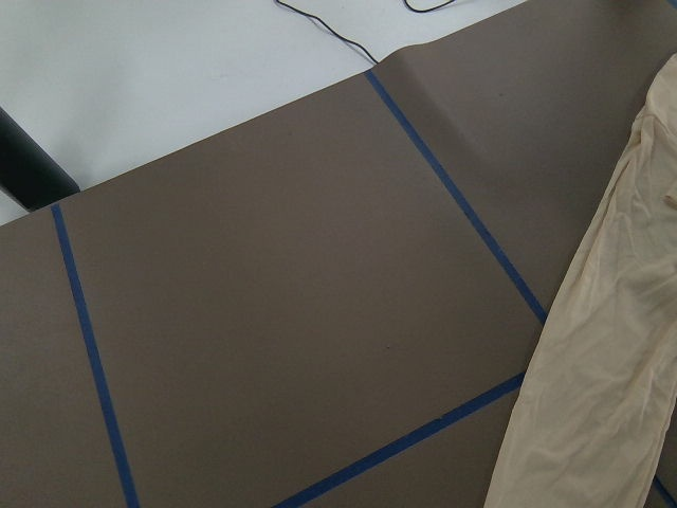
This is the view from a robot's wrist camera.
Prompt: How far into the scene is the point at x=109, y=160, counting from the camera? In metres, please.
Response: 0.710 metres

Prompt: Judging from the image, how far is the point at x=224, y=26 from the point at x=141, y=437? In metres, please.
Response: 0.656 metres

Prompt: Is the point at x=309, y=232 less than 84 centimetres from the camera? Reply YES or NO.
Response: YES

